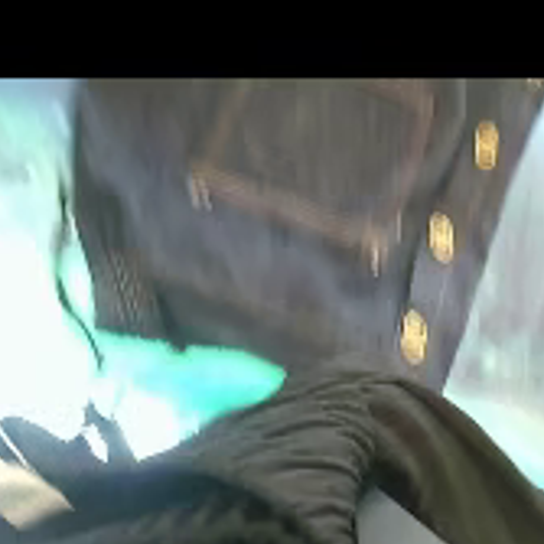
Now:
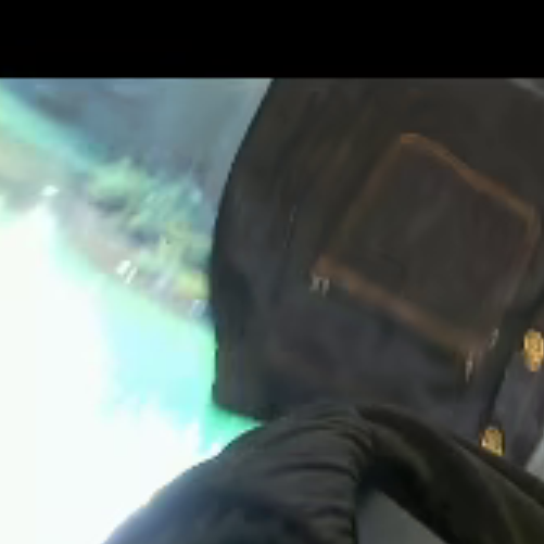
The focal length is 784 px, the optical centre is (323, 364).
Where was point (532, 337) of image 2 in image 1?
[438, 220]
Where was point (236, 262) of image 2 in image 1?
[102, 182]
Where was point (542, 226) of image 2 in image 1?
[436, 106]
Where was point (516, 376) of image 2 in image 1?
[428, 263]
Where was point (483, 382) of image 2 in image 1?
[393, 277]
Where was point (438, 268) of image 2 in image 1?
[328, 163]
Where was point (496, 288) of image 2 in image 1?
[395, 176]
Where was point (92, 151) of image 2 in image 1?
out of view
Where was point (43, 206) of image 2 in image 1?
out of view
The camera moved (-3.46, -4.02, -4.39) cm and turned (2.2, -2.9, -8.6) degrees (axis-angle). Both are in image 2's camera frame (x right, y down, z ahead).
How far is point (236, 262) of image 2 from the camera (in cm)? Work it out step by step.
Same point in image 1: (102, 182)
Lens distortion: small
Without the rotation = (102, 182) rotated by (-2.2, 2.9, 8.6) degrees = (173, 188)
Shift in y = 188 - 262 = -74 px
Pixels from centre = 188 - 364 = -176 px
Depth = (focal length * move down - pixels from centre * move ahead) / shift = (784 * (-4.02) - (-176) * (-4.39)) / (-74) = (-3151.68 - 772.64) / (-74) = -3924.32 / (-74) = 53.0 cm
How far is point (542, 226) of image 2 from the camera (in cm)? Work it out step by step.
Same point in image 1: (436, 106)
Lens distortion: small
Without the rotation = (436, 106) rotated by (-2.2, 2.9, 8.6) degrees = (510, 159)
Shift in y = 159 - 226 = -67 px
Pixels from centre = 159 - 364 = -205 px
Depth = (focal length * move down - pixels from centre * move ahead) / shift = (784 * (-4.02) - (-205) * (-4.39)) / (-67) = (-3151.68 - 899.95) / (-67) = -4051.63 / (-67) = 60.5 cm
